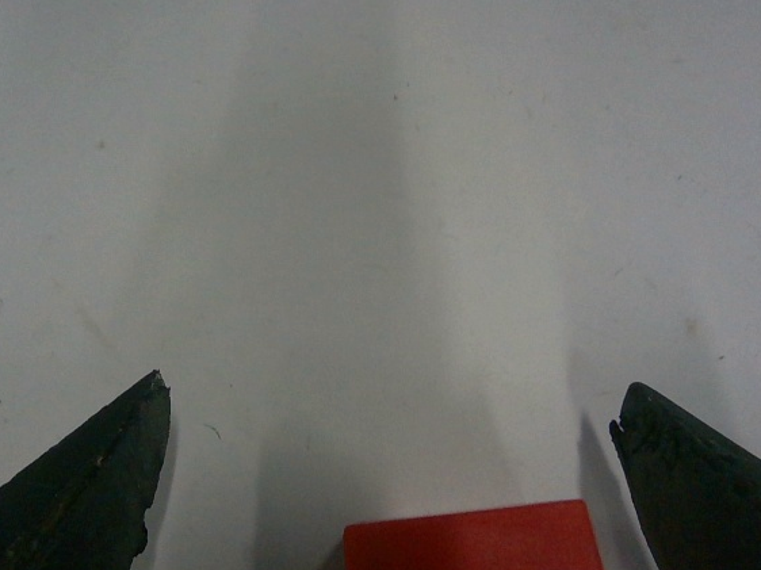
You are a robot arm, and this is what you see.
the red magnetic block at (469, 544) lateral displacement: Right by 1.0 centimeters.
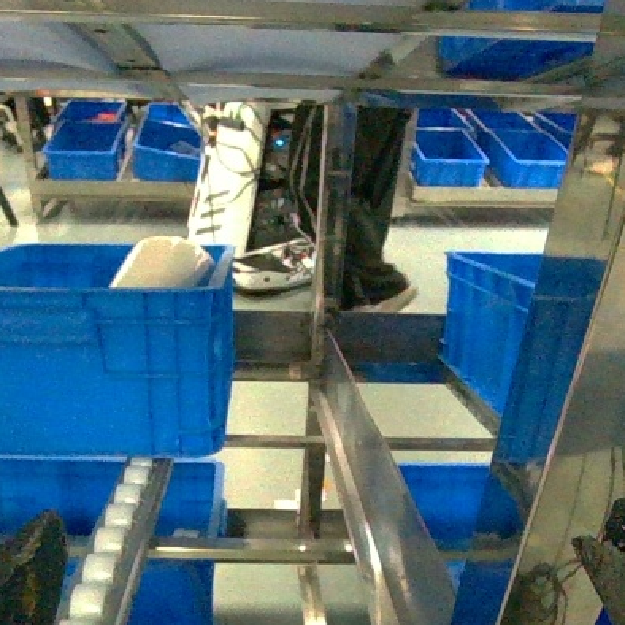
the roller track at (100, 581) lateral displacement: Left by 13.2 centimeters.
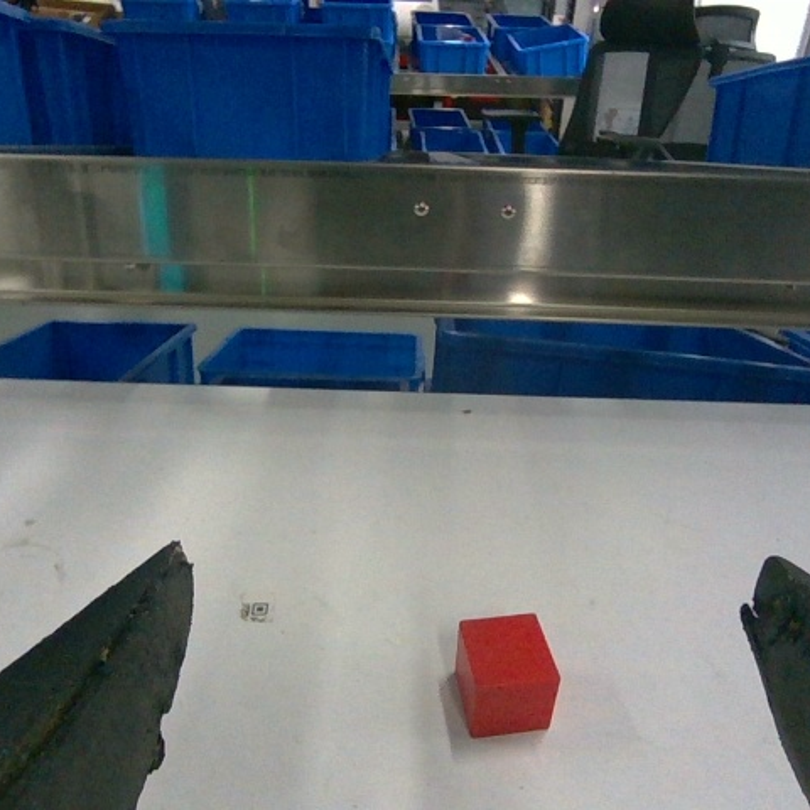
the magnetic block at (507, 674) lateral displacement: Right by 2.9 centimeters.
